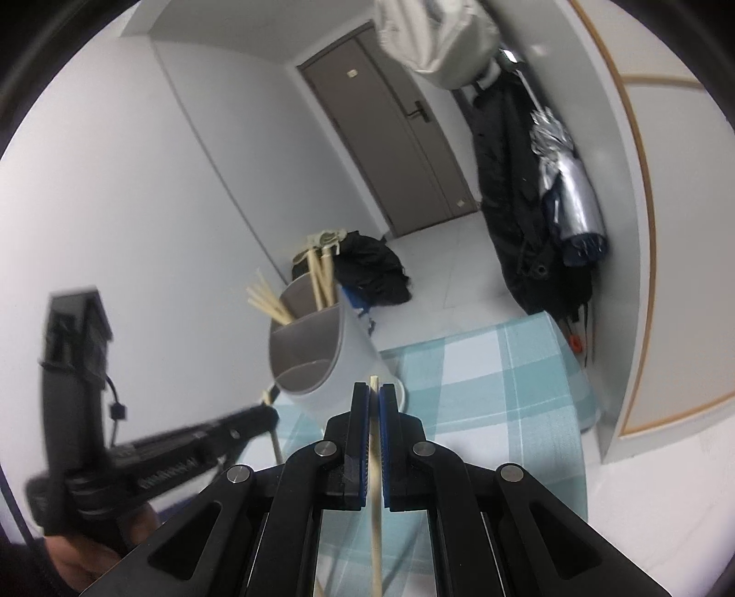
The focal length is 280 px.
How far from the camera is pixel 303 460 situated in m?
0.072

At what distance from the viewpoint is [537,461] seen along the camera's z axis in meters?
0.187

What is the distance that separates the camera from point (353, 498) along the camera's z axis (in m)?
0.064

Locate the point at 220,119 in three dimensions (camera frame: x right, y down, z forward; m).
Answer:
(-0.927, -1.192, 1.194)

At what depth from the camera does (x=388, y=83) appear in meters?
1.778

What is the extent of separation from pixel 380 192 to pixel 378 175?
17.0 cm

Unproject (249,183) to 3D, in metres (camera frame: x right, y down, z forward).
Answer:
(-0.713, -0.767, 1.371)

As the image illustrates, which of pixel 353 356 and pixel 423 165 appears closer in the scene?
pixel 353 356

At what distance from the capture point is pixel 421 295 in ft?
4.861

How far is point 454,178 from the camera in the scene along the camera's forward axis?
7.152 feet

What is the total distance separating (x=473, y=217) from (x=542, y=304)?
78.52 inches

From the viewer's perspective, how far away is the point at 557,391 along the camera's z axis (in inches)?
9.04

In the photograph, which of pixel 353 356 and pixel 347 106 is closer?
pixel 353 356

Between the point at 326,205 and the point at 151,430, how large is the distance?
72.13 inches

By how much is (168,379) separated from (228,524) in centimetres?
112.2

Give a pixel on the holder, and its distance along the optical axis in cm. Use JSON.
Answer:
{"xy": [317, 363], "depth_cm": 27.2}

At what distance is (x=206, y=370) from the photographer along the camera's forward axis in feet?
3.323

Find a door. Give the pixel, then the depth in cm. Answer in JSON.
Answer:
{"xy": [390, 137], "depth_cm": 211.5}

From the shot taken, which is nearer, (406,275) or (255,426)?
(255,426)
